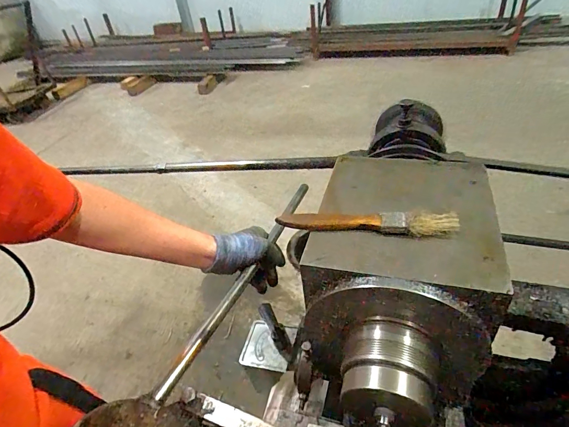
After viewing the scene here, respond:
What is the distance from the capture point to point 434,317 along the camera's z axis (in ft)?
0.849

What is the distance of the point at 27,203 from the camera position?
28.3 centimetres

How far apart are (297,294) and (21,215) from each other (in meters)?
1.335

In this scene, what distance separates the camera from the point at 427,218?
0.289 meters

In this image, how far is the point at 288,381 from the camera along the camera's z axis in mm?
502

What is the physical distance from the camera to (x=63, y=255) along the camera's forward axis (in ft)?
6.212

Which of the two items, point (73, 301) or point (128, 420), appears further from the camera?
point (73, 301)

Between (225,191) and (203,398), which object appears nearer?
(203,398)

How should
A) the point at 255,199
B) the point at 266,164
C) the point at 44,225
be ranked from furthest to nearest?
the point at 255,199, the point at 266,164, the point at 44,225

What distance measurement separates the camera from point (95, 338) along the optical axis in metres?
1.493

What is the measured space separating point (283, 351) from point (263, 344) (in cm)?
3.9

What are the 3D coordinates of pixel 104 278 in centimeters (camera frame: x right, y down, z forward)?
(-88.3, 31.8, 175.9)

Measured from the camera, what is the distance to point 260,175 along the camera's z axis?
2.168m

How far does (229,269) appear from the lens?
0.485m

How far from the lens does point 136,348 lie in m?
1.438

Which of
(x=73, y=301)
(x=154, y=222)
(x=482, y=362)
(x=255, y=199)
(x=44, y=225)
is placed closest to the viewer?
(x=482, y=362)

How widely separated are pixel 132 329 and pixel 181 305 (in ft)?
0.712

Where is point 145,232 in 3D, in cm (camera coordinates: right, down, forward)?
(-17.0, 2.3, 43.7)

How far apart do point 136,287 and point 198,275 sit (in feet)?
0.981

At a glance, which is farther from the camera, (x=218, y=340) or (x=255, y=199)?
(x=255, y=199)

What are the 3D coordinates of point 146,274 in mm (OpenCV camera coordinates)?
(-671, 299, 1731)

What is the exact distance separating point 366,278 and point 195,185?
217.1 cm

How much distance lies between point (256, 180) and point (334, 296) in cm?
194.4
